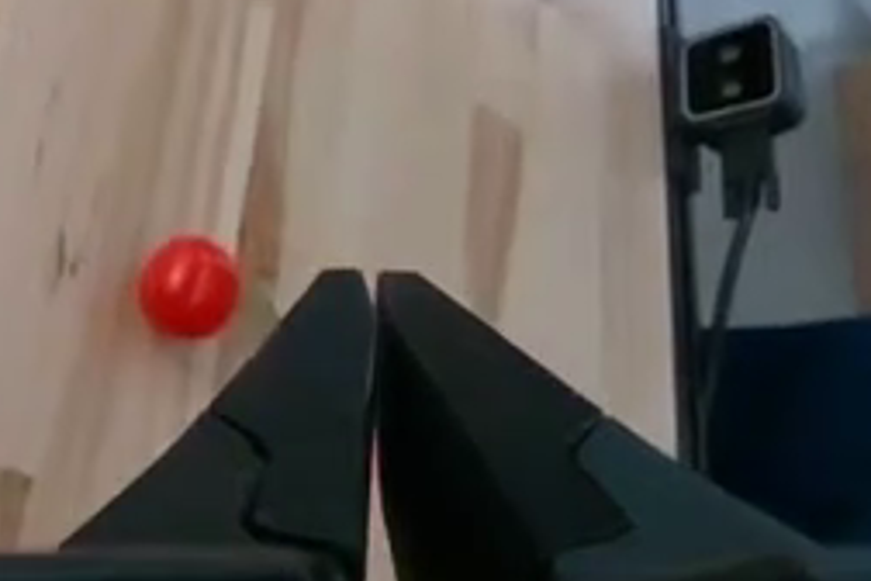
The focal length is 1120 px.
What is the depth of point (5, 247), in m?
0.253
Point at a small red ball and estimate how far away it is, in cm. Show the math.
Location: (188, 288)
Edges: (133, 287), (240, 287)
Size in pixels = 240 - 133 = 107 px
Real size ≈ 2.7 cm
Depth = focal length × real size / size in pixels = 1120 × 2.7 / 107 = 28.3 cm
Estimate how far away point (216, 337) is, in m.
0.290
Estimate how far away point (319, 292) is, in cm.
10.2
